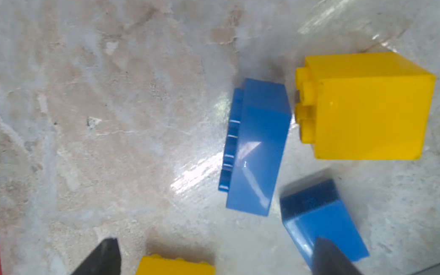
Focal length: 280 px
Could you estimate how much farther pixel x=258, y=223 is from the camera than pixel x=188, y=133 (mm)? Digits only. 25
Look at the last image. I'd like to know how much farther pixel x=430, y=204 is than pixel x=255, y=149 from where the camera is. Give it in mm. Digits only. 39
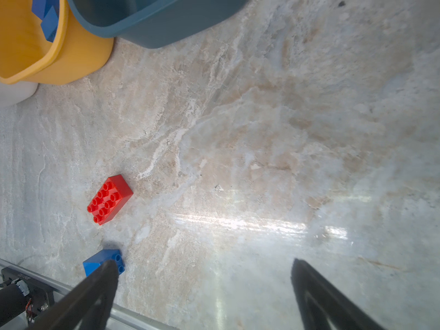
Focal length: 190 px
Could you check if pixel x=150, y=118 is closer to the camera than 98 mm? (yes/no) No.
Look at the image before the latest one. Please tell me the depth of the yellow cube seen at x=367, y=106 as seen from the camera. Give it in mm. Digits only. 104
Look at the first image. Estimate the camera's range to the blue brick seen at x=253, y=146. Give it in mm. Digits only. 117
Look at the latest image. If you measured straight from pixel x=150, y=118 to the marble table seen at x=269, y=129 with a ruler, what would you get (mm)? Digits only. 132
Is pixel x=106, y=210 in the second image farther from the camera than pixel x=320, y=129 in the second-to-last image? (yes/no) Yes.
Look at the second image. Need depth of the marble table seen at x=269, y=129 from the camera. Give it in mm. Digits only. 169
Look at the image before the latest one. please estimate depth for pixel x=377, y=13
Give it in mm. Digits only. 115
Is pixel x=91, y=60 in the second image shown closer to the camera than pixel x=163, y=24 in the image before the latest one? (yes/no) No.
